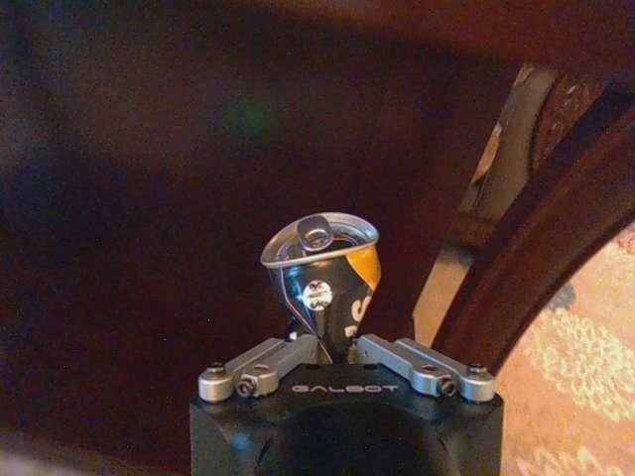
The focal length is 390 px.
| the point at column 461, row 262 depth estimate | 47.4 inches. |
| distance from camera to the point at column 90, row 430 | 23.1 inches. |
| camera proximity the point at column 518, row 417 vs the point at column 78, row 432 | The point at column 78, row 432. |
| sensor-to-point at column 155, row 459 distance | 22.5 inches. |
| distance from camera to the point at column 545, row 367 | 37.9 inches. |
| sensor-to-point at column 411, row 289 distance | 33.5 inches. |
